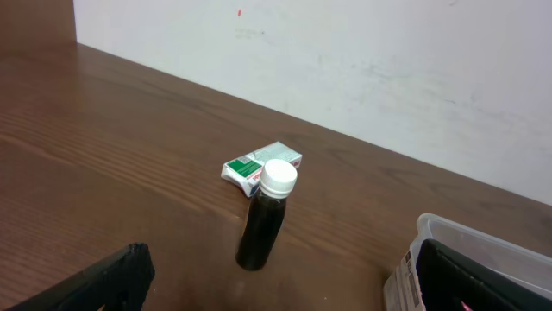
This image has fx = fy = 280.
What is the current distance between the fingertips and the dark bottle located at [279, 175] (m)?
It measures 0.136 metres.
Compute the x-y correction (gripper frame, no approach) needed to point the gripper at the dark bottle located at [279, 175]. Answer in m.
The gripper should go 0.001 metres to the right and 0.044 metres down.
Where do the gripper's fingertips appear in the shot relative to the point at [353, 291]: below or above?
The gripper's fingertips appear above the point at [353, 291] in the shot.
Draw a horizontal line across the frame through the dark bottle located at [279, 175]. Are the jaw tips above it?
No.
